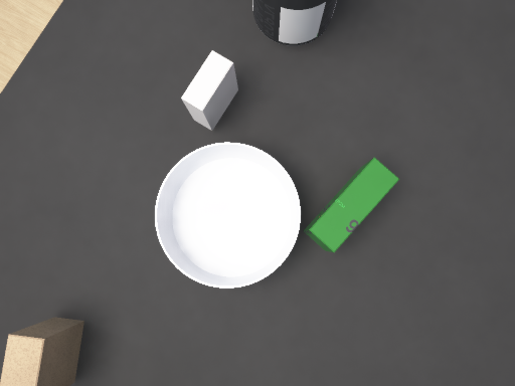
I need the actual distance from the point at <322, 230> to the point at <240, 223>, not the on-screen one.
0.070 metres.

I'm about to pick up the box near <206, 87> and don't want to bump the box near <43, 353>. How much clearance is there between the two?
0.179 metres.

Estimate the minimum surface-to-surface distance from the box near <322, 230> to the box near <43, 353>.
0.184 metres.

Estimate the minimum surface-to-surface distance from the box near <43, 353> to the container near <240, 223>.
0.089 metres.

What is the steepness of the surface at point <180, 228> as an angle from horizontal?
0 deg.

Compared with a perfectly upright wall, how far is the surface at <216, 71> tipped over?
90 deg.

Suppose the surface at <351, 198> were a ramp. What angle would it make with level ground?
0 deg.

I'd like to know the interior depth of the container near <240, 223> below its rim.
0.035 metres.

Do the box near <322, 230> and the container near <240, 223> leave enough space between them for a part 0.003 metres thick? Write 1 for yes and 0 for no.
1

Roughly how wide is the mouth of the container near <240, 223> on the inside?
0.099 metres.

